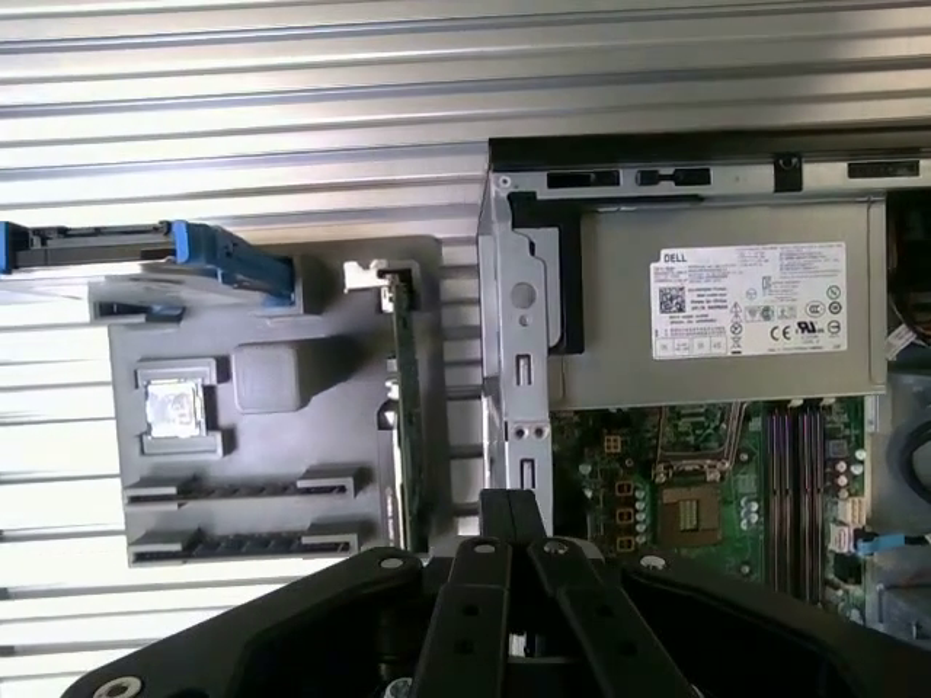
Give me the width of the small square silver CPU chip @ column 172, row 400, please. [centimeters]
around 3.5 centimeters
